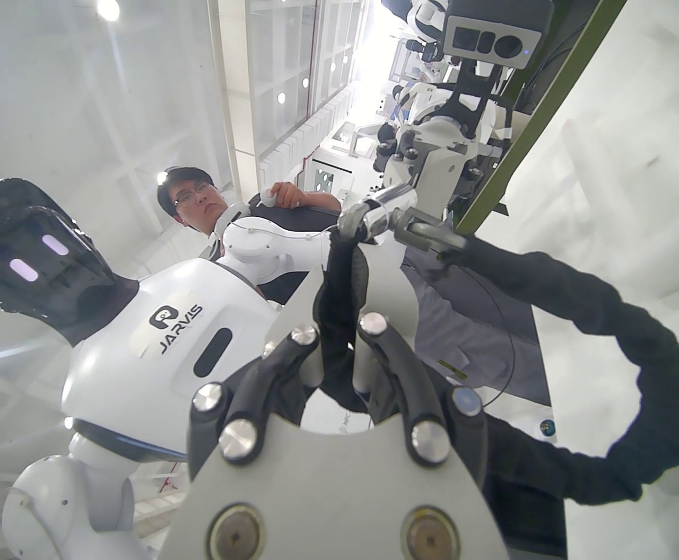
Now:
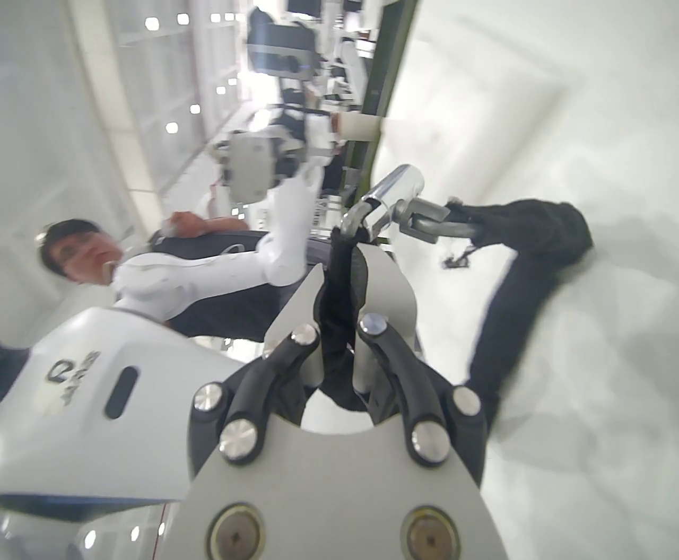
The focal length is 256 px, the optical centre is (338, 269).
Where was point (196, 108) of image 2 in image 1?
[307, 82]
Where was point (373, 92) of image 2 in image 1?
[523, 87]
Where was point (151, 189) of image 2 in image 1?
[253, 153]
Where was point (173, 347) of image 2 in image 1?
[263, 316]
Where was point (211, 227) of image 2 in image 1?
[307, 201]
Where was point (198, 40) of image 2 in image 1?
[321, 14]
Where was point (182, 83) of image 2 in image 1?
[299, 55]
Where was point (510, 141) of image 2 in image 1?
out of view
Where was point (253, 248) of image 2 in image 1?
hidden
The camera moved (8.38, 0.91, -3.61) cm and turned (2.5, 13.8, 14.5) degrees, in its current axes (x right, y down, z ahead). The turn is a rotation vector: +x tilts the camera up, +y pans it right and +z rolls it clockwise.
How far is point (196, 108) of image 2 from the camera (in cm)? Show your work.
Same point in image 1: (307, 82)
Lens distortion: too large to triangulate
Estimated depth ≈ 553.0 cm
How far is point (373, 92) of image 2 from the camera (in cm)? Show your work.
Same point in image 1: (523, 87)
Lens distortion: too large to triangulate
Estimated depth ≈ 84.3 cm
